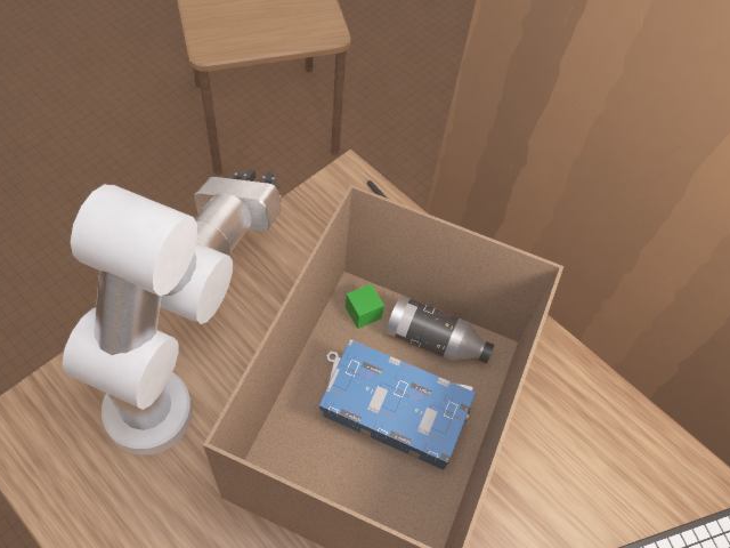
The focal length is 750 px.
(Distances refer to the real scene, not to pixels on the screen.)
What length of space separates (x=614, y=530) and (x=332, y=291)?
0.521 metres

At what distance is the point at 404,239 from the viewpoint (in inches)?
41.71

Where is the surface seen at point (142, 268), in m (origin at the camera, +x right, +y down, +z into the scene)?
(-0.229, -0.005, 0.766)

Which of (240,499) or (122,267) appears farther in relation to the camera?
(240,499)

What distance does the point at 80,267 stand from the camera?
213.3 cm

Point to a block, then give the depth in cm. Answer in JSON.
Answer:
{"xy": [364, 306], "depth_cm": 112.0}

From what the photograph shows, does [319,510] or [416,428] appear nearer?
[319,510]

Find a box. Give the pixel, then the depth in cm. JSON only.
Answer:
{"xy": [397, 404], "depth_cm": 101.7}

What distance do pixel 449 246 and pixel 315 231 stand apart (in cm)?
29.0

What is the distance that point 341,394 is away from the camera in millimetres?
1022

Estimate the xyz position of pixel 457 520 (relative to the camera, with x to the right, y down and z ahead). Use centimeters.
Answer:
(11.7, 31.1, 95.3)

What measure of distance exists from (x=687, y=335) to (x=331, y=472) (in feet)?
2.608

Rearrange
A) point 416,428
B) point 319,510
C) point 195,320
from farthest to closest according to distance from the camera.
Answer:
point 416,428 → point 195,320 → point 319,510

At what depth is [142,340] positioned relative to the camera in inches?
33.40

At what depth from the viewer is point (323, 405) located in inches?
39.96

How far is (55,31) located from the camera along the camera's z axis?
2.618 meters

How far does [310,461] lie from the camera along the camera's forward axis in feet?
3.395

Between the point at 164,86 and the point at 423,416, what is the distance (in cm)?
187.8

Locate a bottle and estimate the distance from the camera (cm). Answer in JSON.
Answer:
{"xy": [436, 331], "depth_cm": 108.8}

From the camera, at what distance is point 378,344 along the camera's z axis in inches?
44.71
